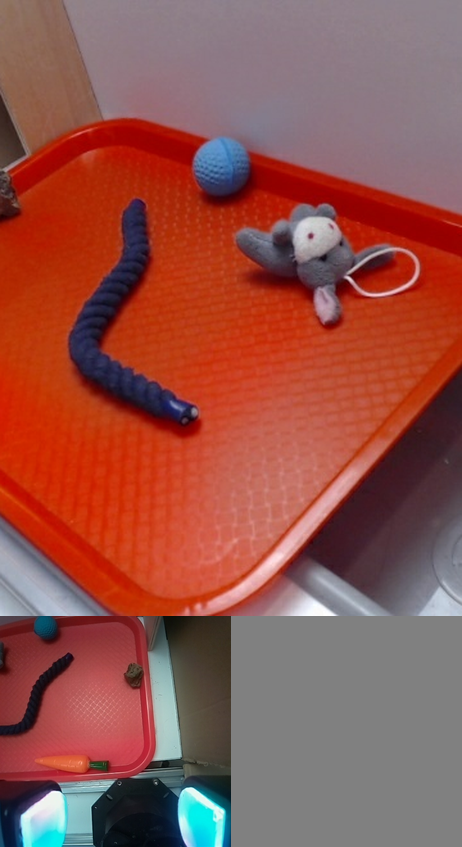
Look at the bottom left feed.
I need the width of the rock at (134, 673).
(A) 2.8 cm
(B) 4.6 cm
(A) 2.8 cm
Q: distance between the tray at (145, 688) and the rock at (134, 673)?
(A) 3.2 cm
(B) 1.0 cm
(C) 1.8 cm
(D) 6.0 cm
(A) 3.2 cm
